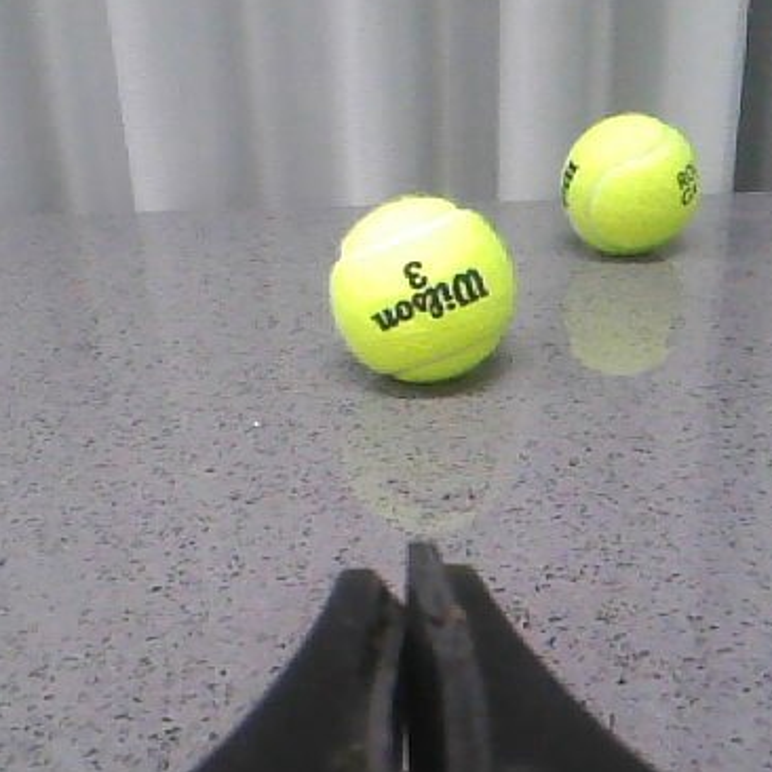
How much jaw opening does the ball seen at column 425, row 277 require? 6 cm
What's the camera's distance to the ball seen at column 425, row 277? 35 cm
